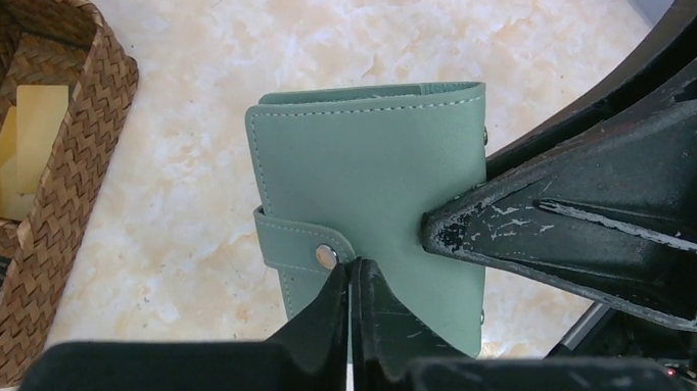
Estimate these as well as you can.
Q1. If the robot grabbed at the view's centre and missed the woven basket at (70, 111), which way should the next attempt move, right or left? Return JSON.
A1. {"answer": "left"}

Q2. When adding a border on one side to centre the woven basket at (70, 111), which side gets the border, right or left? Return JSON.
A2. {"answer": "left"}

